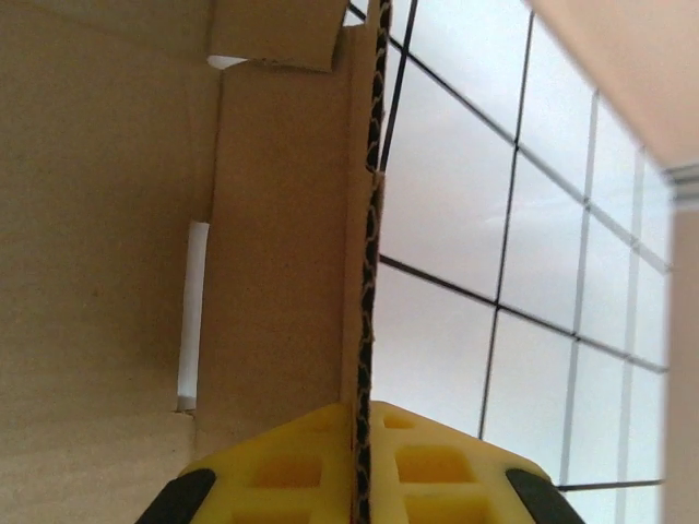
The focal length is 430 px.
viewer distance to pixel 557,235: 11.5 inches
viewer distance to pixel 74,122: 4.7 inches
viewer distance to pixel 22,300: 4.3 inches
